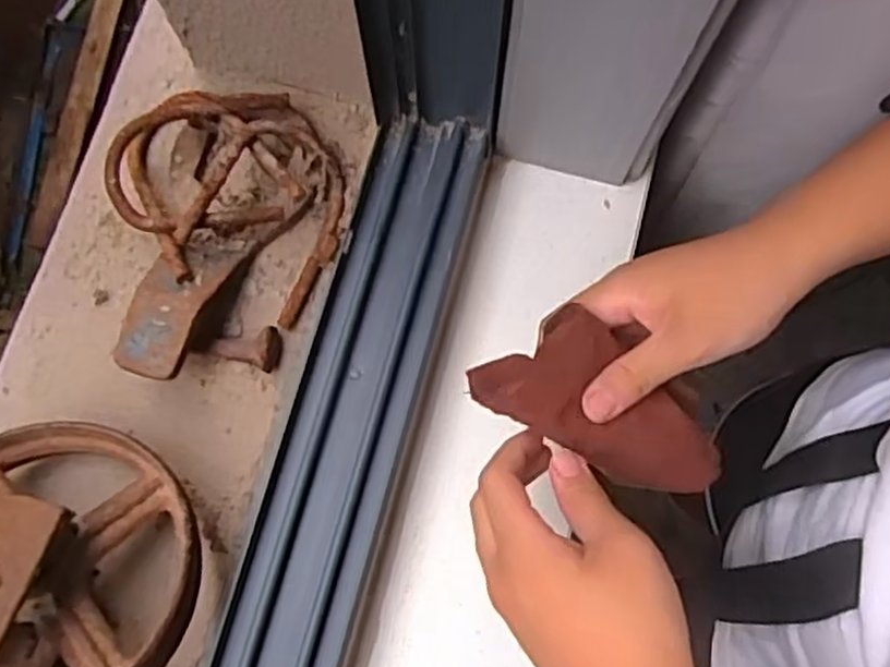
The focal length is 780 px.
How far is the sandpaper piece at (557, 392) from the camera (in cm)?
39.1
